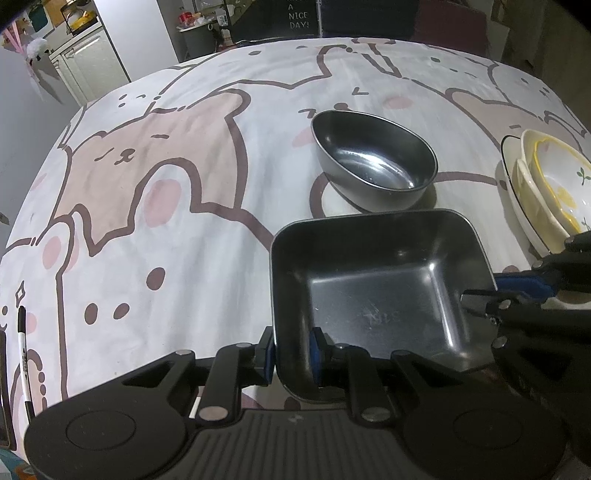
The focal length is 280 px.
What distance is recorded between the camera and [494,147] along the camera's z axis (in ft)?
0.836

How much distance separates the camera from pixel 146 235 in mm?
236

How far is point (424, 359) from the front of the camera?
9.2 centimetres

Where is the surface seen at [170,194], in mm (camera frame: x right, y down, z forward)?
(-128, -76, 254)

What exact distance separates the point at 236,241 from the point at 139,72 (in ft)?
7.222

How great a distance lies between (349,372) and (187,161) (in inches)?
10.97

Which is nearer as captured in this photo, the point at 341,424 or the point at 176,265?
the point at 341,424

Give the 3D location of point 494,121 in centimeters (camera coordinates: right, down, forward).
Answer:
(28.6, -21.3, 27.6)

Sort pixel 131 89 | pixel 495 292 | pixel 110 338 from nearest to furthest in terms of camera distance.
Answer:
pixel 495 292, pixel 110 338, pixel 131 89

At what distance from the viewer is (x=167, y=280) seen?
0.214 metres

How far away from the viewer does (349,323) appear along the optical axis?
177mm

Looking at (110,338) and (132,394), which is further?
(110,338)

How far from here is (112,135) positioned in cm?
32.7

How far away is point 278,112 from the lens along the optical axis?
0.295 m

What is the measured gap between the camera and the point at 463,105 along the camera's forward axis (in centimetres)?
29.2

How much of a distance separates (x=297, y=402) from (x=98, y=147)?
44.8 cm

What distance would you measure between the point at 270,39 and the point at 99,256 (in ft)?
6.721

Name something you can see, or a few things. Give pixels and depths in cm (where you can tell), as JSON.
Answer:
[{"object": "black marker pen", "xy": [22, 351]}, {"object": "square steel tray", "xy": [377, 288], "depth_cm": 18.5}, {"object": "oval steel bowl", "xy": [373, 159], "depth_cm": 24.5}]
